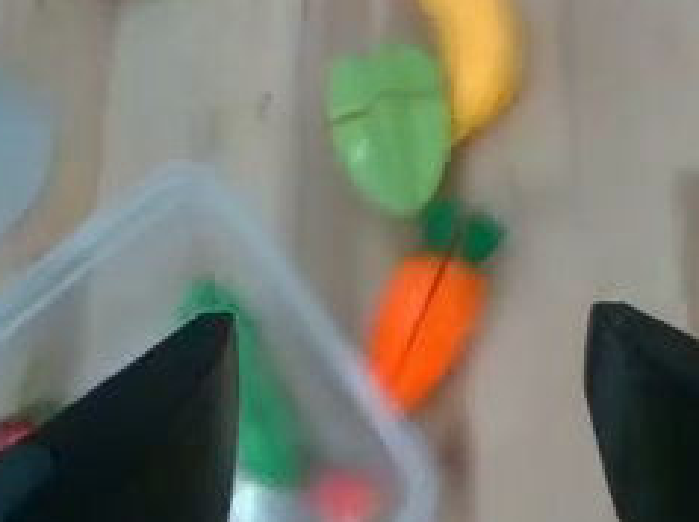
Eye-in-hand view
<question>To slide the green pea pod near (266, 414) toward the orange carrot near (423, 317), which way do I push it, right or left, from the camera's view?</question>
<answer>right</answer>
<question>Reading the scene right to left like a line of text, which comes first, the green pea pod near (266, 414) or the orange carrot near (423, 317)?</question>
<answer>the orange carrot</answer>
